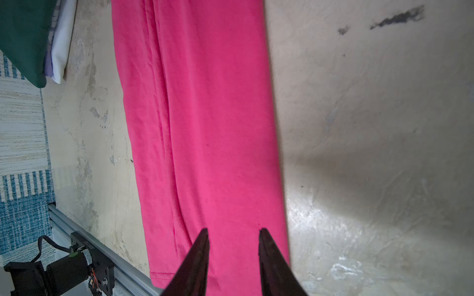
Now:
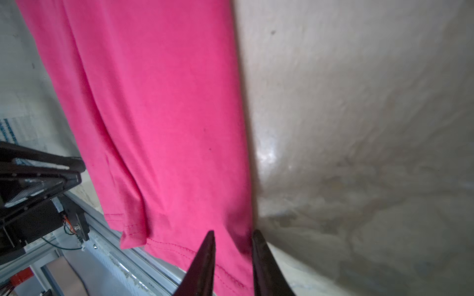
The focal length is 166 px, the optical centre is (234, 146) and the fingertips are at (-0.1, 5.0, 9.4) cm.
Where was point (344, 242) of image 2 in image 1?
out of view
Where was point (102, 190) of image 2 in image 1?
[153, 251]
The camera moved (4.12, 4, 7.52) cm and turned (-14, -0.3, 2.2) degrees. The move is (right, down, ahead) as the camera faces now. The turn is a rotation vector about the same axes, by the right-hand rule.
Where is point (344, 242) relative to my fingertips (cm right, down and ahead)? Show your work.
In image 1: out of view, so can't triangulate
Estimated depth ~ 7.4 cm
Right of the camera ~ 5.0 cm
Down from the camera ~ 4.0 cm
Offset = (right, down, depth) - fingertips = (5.0, 4.0, 7.4) - (-0.1, 5.0, 9.4) = (5.1, -1.0, -2.0) cm
Between the fingers? no
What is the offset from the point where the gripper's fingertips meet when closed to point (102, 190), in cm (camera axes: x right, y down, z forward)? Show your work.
In image 1: (153, 251)
Lens distortion: small
Corrected for the turn = (153, 251) rotated by (14, 0.3, -2.2) degrees = (166, 203)
Disparity in x = 166 - 102 = 64 px
Pixels from centre = 166 - 234 = -68 px
Depth = (focal length * move right - pixels from centre * move ahead) / disparity = (166 * 4.12 - (-68) * 7.52) / 64 = (683.92 - (-511.36)) / 64 = 1195.28 / 64 = 18.7 cm
Right of the camera ~ -14.9 cm
Down from the camera ~ 4.7 cm
Offset = (right, down, depth) - fingertips = (-14.9, 4.7, 18.7) - (-0.1, 5.0, 9.4) = (-14.8, -0.3, 9.3) cm
Between the fingers? no
